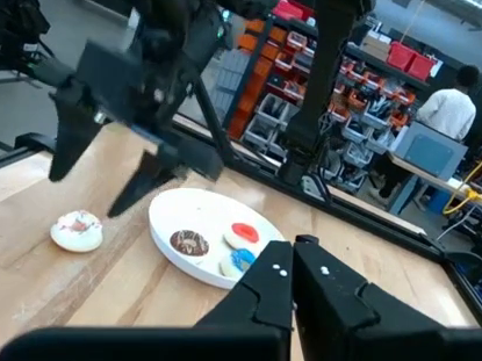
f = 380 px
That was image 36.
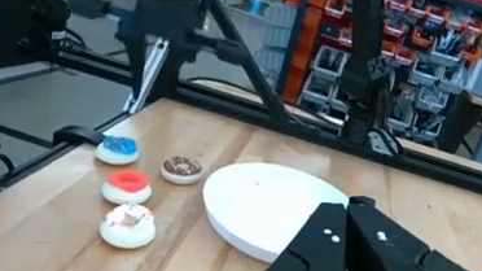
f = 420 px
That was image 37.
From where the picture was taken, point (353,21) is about 0.64 meters away.
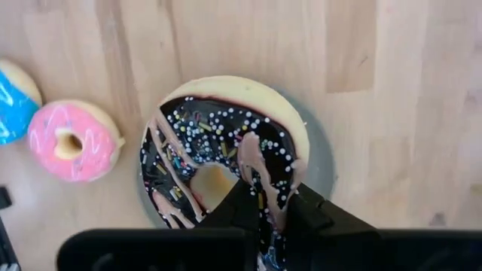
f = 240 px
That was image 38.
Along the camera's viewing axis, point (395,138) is 0.25 meters out.
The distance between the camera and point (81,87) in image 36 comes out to 0.32 meters.
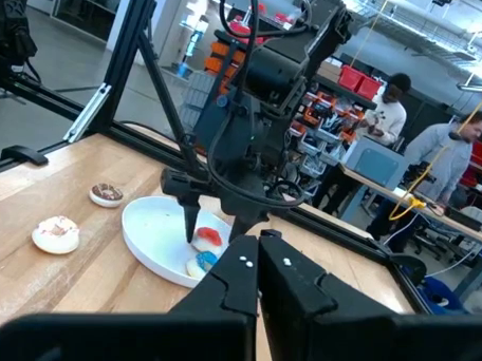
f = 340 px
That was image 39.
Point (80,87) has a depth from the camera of 2.99 meters.
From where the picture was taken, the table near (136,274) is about 0.39 meters away.
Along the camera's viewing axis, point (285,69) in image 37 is 2.52 meters out.
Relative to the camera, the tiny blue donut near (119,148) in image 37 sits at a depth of 0.54 meters.
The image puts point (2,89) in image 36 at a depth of 2.58 meters.
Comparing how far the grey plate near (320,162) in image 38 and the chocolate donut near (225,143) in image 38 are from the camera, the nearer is the chocolate donut.
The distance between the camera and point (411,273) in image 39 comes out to 0.77 meters.
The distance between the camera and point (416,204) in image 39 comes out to 2.15 meters.
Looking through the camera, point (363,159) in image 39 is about 2.19 meters away.
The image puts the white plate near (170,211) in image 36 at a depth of 0.49 meters.
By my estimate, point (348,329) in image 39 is 0.05 meters from the camera.
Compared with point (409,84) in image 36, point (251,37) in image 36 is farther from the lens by 0.35 meters.
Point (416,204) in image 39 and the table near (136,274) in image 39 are 2.12 meters apart.
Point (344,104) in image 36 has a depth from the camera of 2.16 meters.
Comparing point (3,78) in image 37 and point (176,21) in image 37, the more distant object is point (3,78) in image 37.
